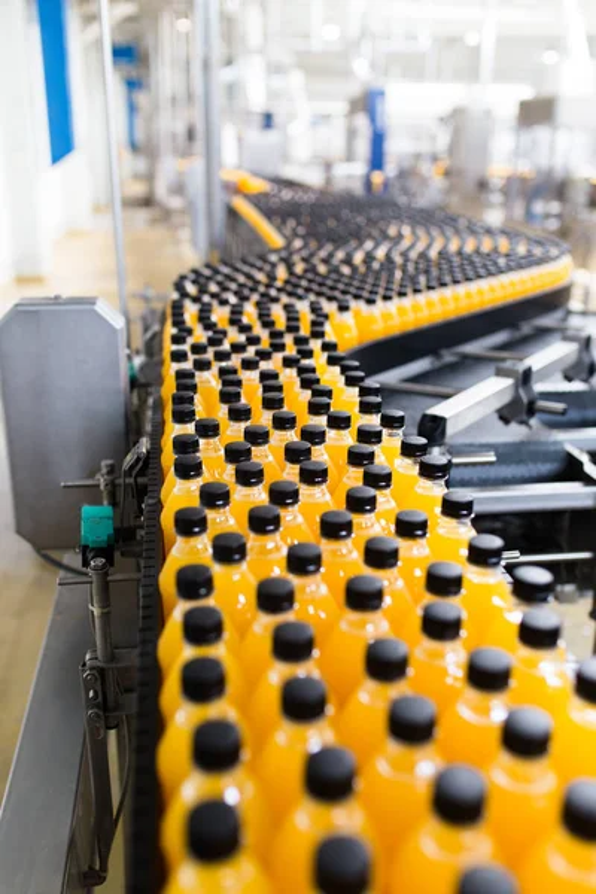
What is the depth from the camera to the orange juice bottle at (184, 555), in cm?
114.0
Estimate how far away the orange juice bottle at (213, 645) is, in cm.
90.8
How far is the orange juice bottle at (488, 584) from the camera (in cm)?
107.6
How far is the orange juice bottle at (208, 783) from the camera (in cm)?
73.6
